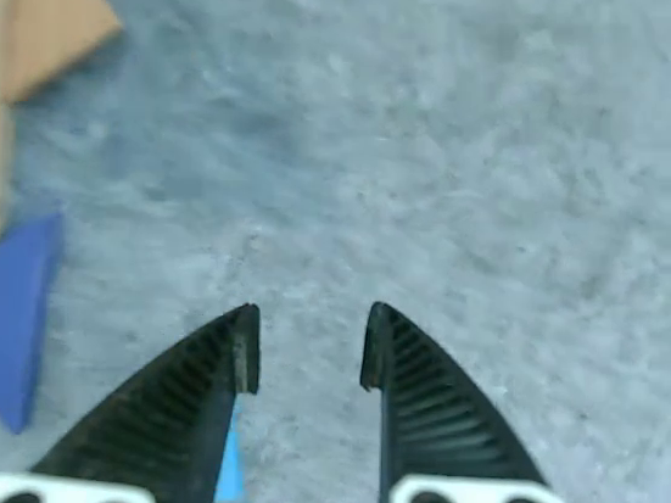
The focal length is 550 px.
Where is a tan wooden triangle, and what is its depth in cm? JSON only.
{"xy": [63, 16], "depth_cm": 12.5}
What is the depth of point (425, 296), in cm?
15.2
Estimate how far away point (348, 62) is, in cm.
13.6
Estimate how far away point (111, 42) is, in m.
0.135
